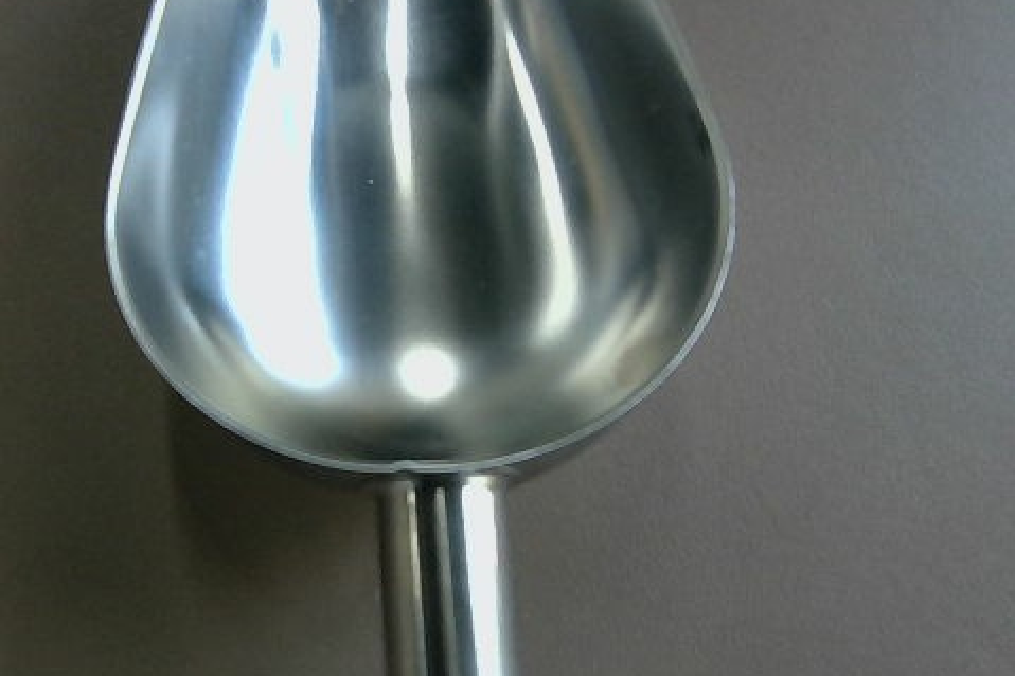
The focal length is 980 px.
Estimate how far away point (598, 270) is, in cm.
16.2
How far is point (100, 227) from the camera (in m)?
0.198
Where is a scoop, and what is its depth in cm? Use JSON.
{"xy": [418, 223], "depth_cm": 17.1}
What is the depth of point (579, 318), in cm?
15.9
